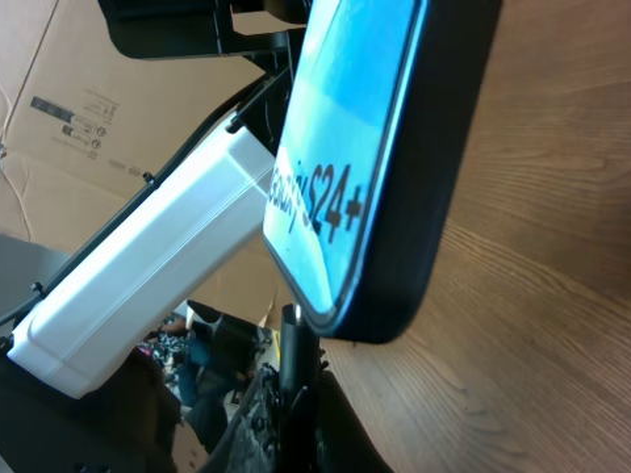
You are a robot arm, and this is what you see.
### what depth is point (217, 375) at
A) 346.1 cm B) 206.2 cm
A

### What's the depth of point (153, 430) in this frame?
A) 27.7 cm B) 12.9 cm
A

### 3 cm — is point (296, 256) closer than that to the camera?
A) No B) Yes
A

